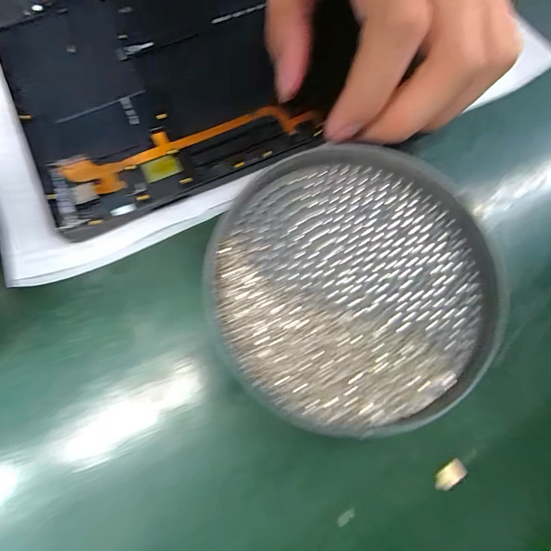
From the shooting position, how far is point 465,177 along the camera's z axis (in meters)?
0.348

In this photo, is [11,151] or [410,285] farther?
[11,151]

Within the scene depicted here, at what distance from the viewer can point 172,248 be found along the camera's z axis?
0.476ft

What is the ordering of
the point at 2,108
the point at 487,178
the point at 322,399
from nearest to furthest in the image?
1. the point at 322,399
2. the point at 2,108
3. the point at 487,178

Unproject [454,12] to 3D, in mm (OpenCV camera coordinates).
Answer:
(64, -94, 114)

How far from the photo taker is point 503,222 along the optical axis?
309 millimetres

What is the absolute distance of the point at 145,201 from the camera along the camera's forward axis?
146 mm

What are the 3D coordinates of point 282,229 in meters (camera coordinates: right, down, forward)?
(0.003, -0.020, 0.140)

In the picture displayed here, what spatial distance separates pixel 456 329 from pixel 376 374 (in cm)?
3.9

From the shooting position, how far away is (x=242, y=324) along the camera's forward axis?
12.6 cm

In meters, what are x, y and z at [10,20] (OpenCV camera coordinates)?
(-0.141, -0.136, 0.169)

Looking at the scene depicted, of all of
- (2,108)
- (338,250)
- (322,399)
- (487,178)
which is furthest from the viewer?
(487,178)

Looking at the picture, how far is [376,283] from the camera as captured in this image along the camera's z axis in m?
0.136

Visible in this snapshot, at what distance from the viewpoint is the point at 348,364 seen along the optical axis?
0.123 meters

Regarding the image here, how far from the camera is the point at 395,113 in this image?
13.0cm

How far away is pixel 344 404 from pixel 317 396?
0.033ft

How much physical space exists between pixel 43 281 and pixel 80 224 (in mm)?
29

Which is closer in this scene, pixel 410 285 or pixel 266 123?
pixel 410 285

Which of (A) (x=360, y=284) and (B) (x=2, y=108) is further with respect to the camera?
(B) (x=2, y=108)

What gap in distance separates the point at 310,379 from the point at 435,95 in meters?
0.120

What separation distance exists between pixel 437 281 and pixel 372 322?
0.035m

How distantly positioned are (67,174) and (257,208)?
0.091 metres

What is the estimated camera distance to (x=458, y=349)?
0.128 m
